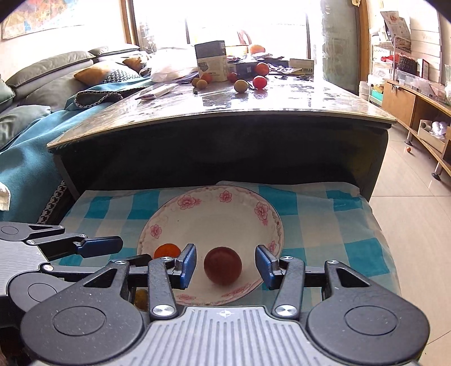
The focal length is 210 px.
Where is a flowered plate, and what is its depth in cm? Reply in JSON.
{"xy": [271, 225], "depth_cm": 25.0}
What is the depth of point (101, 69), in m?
0.93
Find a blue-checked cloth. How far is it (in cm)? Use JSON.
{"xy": [338, 225], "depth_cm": 25.8}
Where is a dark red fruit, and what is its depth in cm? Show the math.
Position in the image: (223, 266)
Edges: (208, 251), (237, 280)
Span in pixels = sqrt((237 - 208)^2 + (280 - 251)^2) = 41 px
Physical span ≈ 4.3 cm
Distance = focal length * physical span / span in pixels = 210 * 4.3 / 41 = 22.0 cm
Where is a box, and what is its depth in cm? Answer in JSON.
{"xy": [211, 60], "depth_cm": 49.6}
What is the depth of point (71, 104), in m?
0.62
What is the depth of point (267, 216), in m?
0.26
